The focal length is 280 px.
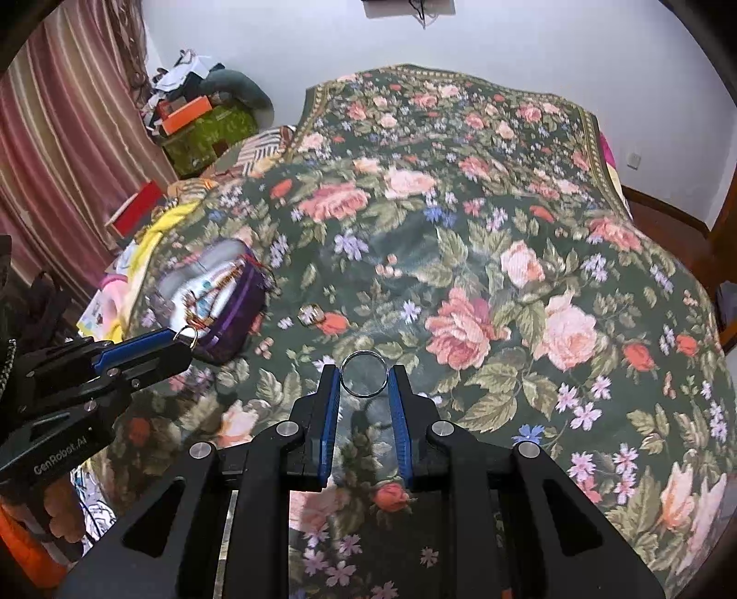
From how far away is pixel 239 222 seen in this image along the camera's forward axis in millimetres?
290

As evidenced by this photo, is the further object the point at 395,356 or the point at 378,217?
the point at 378,217

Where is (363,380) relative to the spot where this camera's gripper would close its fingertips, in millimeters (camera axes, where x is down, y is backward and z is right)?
(10, -42, 2)

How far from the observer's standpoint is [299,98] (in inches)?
51.41

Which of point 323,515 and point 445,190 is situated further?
point 445,190

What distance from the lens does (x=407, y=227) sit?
0.21 meters

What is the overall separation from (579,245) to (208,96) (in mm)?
1703

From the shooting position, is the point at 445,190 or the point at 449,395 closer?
the point at 449,395

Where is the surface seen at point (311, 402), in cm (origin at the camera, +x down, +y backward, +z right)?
(3.4, -9.3, -1.6)

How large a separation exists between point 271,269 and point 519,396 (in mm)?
215

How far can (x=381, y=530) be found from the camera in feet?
0.36

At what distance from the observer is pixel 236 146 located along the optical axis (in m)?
0.99

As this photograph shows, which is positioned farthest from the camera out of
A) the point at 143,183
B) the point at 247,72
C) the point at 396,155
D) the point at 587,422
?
the point at 143,183

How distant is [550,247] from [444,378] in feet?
0.44

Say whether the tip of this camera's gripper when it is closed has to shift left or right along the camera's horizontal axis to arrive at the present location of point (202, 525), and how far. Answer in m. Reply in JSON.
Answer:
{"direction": "left", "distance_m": 0.037}

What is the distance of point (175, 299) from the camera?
0.21 metres

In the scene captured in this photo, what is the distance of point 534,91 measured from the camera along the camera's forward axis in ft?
2.87

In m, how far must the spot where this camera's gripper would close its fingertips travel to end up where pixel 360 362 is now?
0.05

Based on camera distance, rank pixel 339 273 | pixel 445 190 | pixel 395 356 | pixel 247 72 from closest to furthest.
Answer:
pixel 395 356 → pixel 339 273 → pixel 445 190 → pixel 247 72

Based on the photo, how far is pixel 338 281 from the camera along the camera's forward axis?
21.3 cm

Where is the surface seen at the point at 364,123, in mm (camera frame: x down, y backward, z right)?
(-388, -524, 11)

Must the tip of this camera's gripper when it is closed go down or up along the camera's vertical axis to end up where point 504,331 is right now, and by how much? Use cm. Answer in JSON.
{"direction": "up", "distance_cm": 2.0}

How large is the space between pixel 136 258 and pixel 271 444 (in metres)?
0.57

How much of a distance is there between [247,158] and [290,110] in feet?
2.43

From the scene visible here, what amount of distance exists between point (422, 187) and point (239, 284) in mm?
181

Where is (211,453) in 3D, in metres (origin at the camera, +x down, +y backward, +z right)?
(0.041, -0.063, -0.041)

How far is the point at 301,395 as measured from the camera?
16.9 cm
